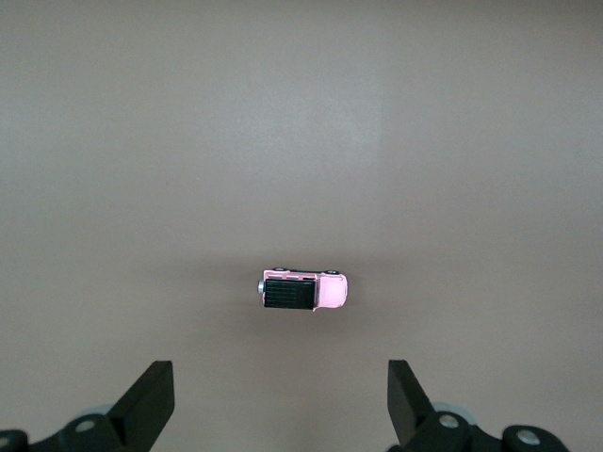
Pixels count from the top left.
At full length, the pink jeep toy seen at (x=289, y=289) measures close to 0.13 m.
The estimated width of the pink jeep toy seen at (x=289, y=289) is 0.05 m.
